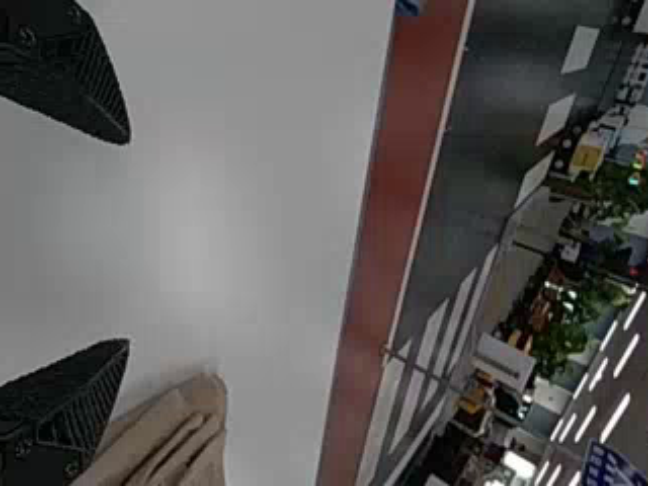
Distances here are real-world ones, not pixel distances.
Prompt: For the log: distance between the point at x=484, y=353 and the point at x=638, y=130? Tell me briefly.
Response: I'd say 6.19 metres.

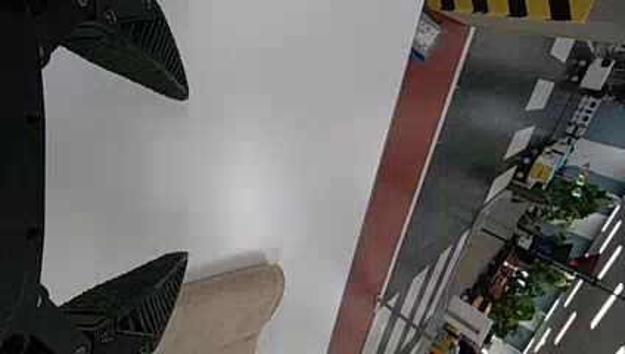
Prompt: For the log: distance between the point at x=235, y=329 and the point at x=516, y=52? Tell me briefly.
Response: I'd say 4.55 metres.

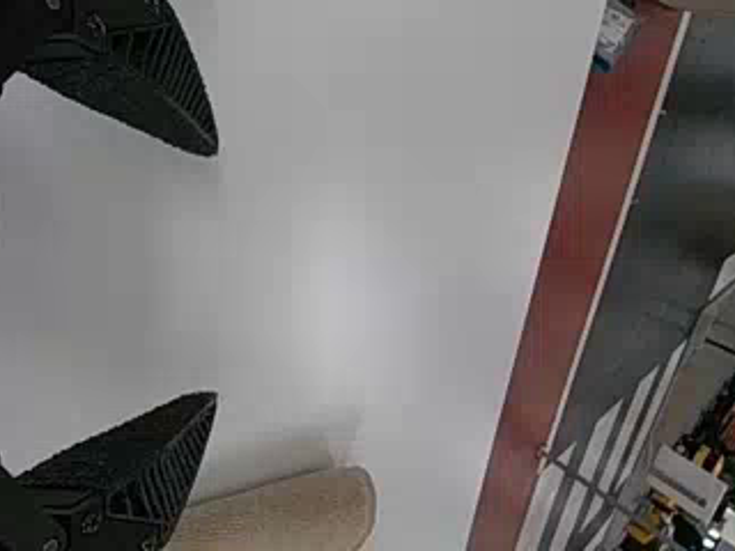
Prompt: For the log: distance between the point at x=159, y=299 and the point at x=488, y=161? Tell me briefly.
Response: I'd say 0.25 metres.

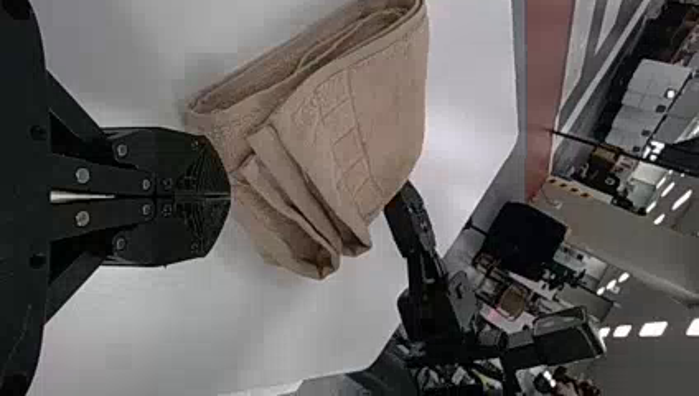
Prompt: For the log: distance between the point at x=412, y=180 and the point at x=112, y=45? Tell me briefly.
Response: I'd say 0.39 metres.

